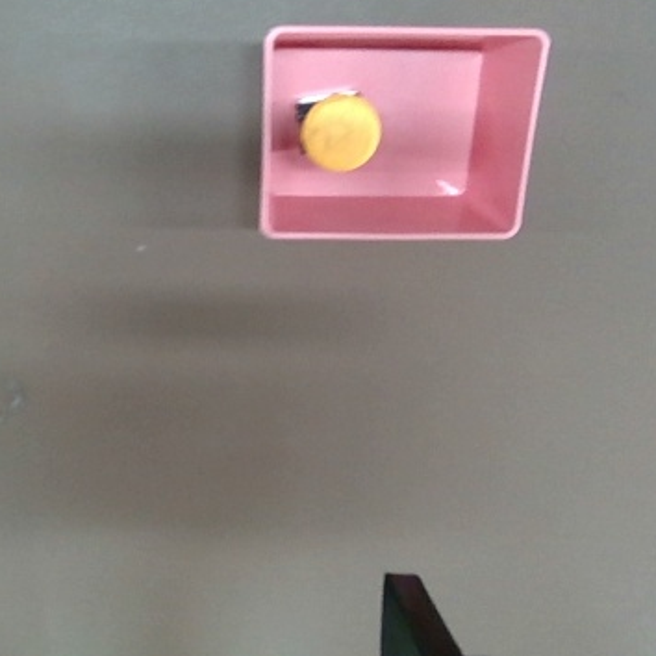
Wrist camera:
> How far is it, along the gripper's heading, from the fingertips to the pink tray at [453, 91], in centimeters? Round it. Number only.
29
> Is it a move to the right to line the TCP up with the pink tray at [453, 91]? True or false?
true
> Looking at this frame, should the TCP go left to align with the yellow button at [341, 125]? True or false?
false
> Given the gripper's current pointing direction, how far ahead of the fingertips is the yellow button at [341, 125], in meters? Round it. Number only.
0.21
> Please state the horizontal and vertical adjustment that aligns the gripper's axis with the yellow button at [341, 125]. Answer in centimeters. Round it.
right 7, up 14
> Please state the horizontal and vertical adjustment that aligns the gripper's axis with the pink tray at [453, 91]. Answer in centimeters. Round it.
right 15, up 17
